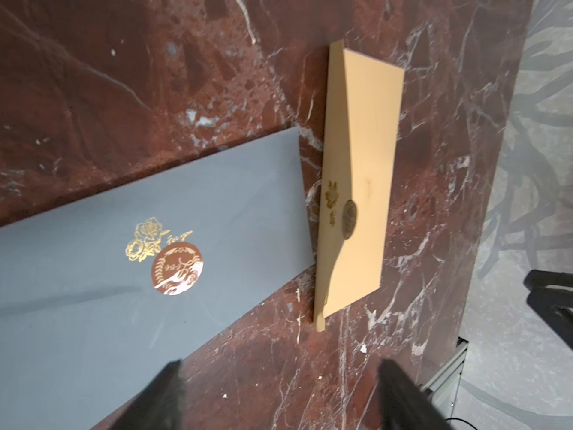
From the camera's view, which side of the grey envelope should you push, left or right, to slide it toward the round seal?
Left.

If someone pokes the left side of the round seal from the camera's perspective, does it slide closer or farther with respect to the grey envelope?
Farther.

